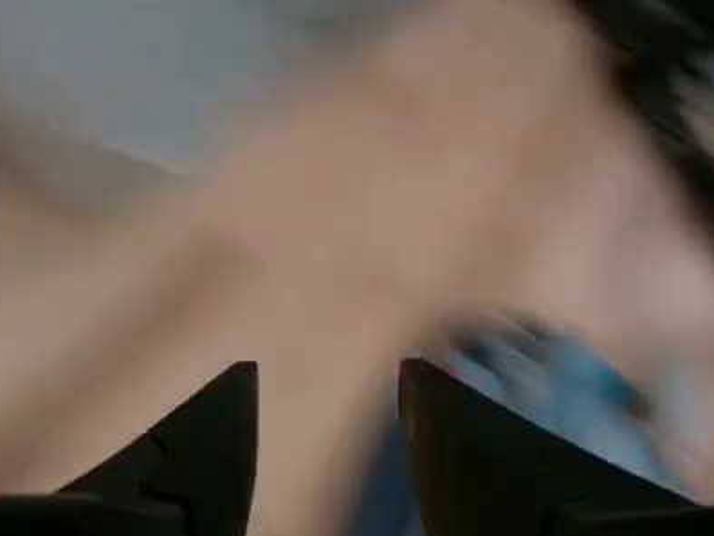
The range from the camera to pixel x=314, y=365 is 31 cm.
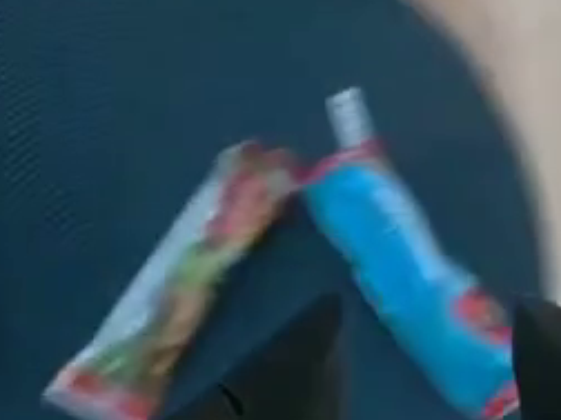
The range from the camera to pixel x=355, y=165 is 30 cm.
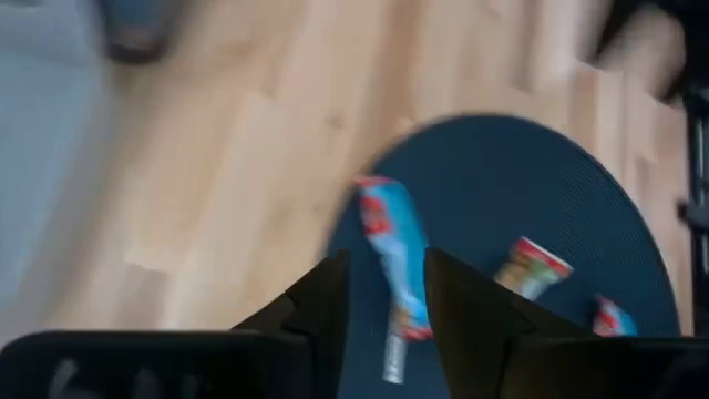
The range from the camera to pixel x=521, y=133 is 36 cm.
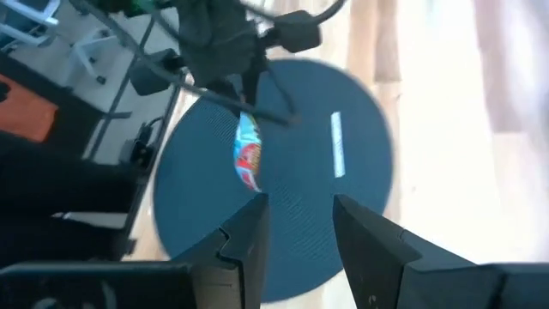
The range from the camera to pixel x=300, y=234 is 35 cm.
